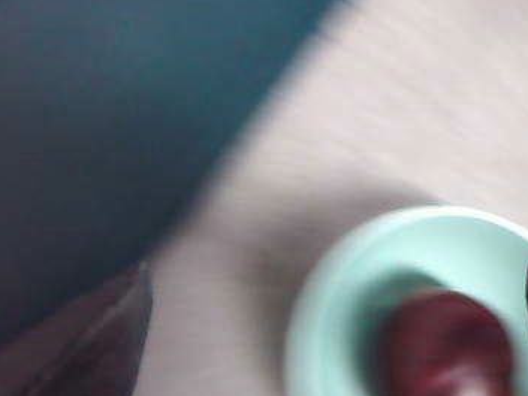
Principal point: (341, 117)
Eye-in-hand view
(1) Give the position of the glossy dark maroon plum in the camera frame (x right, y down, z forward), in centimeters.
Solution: (3.7, 8.7, 24.8)
